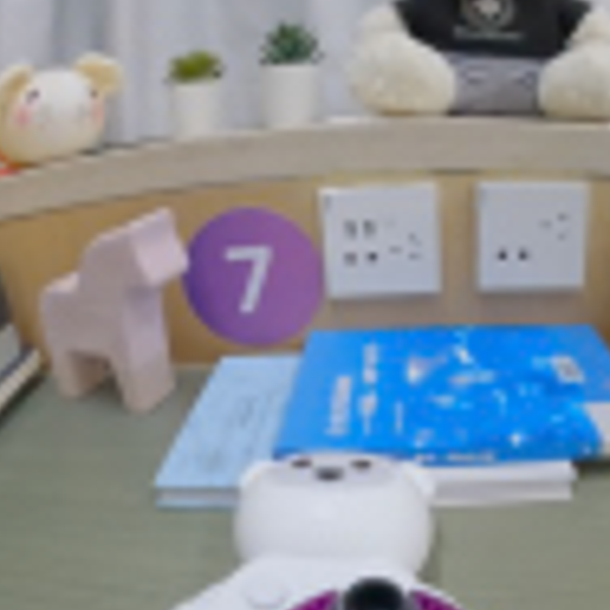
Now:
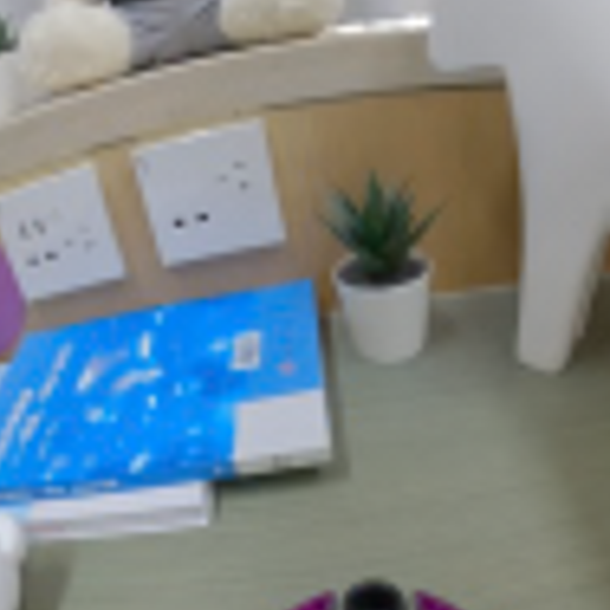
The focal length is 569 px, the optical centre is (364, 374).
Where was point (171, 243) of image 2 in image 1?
[491, 271]
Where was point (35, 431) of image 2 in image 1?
[377, 408]
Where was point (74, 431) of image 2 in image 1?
[426, 411]
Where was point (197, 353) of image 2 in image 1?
[522, 365]
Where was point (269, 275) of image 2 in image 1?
[558, 315]
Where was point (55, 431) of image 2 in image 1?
[403, 410]
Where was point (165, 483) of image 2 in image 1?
[538, 459]
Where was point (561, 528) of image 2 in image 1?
out of view
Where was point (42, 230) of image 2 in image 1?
[370, 231]
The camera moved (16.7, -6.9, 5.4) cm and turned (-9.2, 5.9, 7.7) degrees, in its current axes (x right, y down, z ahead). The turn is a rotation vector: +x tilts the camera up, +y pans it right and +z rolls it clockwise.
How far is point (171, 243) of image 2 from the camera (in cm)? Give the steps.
Match in image 1: (491, 271)
Lens distortion: too large to triangulate
Depth by eye ≈ 35.9 cm
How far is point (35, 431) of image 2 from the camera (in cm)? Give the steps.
Match in image 1: (377, 408)
Lens distortion: too large to triangulate
Depth by eye ≈ 29.9 cm
